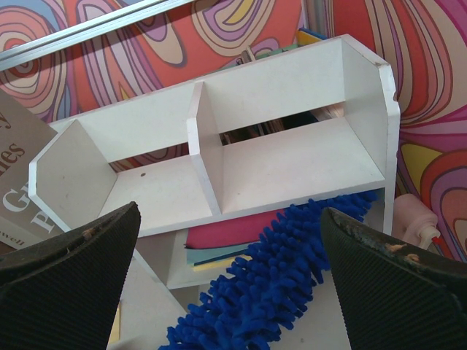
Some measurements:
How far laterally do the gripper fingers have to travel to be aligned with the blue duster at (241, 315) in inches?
Right: 0.4 inches
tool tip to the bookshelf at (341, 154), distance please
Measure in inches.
Around 10.0 inches
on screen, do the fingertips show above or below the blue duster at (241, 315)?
Above
